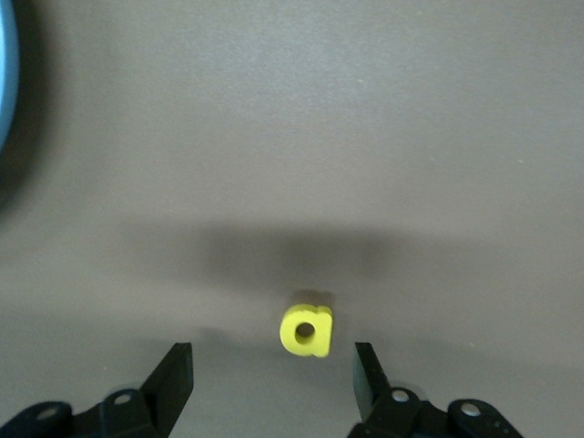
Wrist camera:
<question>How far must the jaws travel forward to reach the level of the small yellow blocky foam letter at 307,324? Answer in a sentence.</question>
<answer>The fingertips would draw level with the small yellow blocky foam letter at 307,324 after a forward move of 0.5 inches.</answer>
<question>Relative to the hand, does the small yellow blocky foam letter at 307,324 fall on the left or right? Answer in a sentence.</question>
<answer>Relative to my fingers, the small yellow blocky foam letter at 307,324 is on my right.</answer>
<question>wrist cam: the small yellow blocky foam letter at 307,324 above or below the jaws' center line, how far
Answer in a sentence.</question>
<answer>For the arm to point straight at the small yellow blocky foam letter at 307,324, its up/down shift in the gripper's own frame is 0.4 inches up.</answer>
